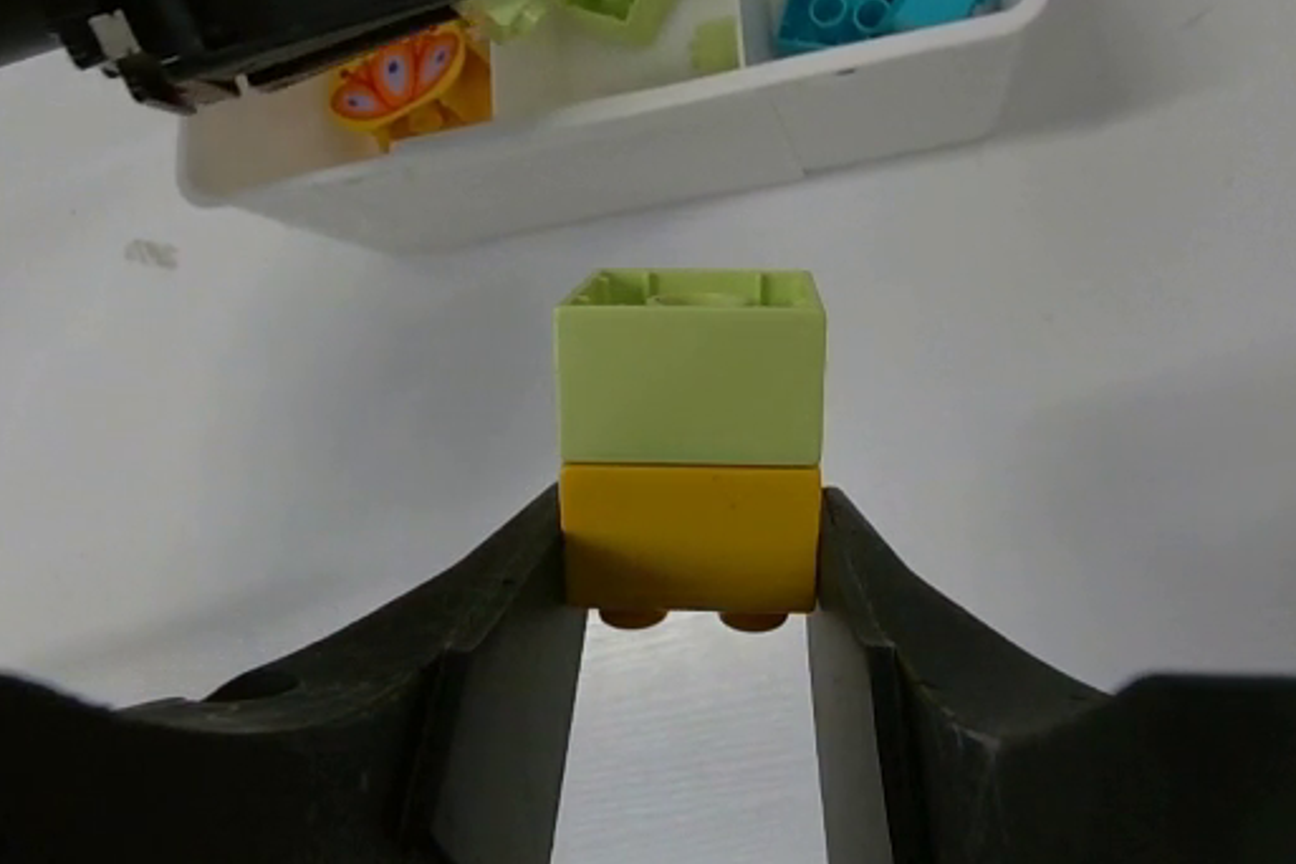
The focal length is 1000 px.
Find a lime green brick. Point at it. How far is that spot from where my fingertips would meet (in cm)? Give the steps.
Where the fingertips would meet: at (695, 509), depth ≈ 14.9 cm
Lime green brick: at (680, 365), depth ≈ 11.5 cm
Ahead = object depth - fingertip depth = 11.5 - 14.9 = -3.4 cm
Right of the fingertips ≈ 0.0 cm
Down from the fingertips ≈ -2.1 cm
Straight-line distance = √(ahead² + right² + down²) = √((-3.4)² + 0.0² + (-2.1)²) = 4.0 cm
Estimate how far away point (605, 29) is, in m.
0.38
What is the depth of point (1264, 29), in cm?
33.3
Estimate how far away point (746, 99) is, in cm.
28.6
